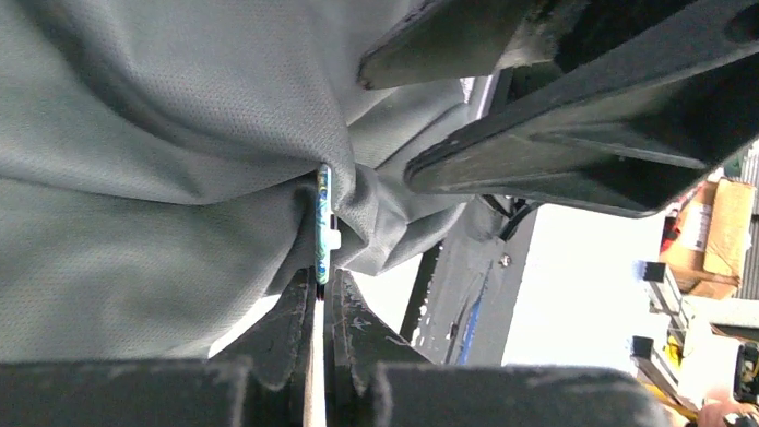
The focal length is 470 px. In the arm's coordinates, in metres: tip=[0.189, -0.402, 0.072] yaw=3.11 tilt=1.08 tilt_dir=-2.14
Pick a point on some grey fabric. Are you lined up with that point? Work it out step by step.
Grey fabric: pixel (117, 101)
Going straight down, the gripper lands at: (249, 268)
Error right in the picture ≈ -0.052 m
Error up in the picture ≈ 0.054 m
Picture right, in the arm's axes = (cos(yaw), sin(yaw)) = (cos(3.11), sin(3.11)) = (-1.000, 0.032)
Picture up, in the arm's axes = (-sin(yaw), cos(yaw)) = (-0.032, -1.000)
Move = error right × picture right + error up × picture up = -0.052 × (-1.000, 0.032) + 0.054 × (-0.032, -1.000) = (0.050, -0.056) m
Goal = tip + move = (0.189, -0.402) + (0.050, -0.056) = (0.239, -0.458) m
Length of the move = √(0.050² + (-0.056)²) = 0.075 m
Lined up (within 0.02 m)? 0.075 ≥ 0.02, so no
